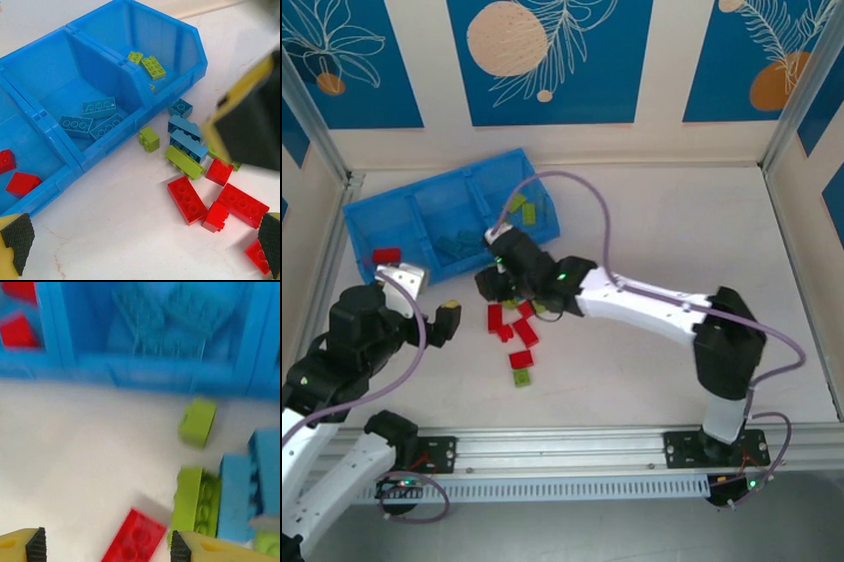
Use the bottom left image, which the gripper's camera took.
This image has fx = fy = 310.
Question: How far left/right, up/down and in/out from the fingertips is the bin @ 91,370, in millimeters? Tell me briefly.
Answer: The move is 15 millimeters left, 5 millimeters up and 188 millimeters forward.

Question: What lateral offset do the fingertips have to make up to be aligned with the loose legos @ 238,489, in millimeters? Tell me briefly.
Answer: That's 95 millimeters right.

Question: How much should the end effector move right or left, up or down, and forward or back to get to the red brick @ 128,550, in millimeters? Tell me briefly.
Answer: 16 millimeters right, 111 millimeters down and 100 millimeters forward, relative to the hand.

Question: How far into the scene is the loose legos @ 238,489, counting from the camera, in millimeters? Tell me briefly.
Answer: Around 220 millimeters.

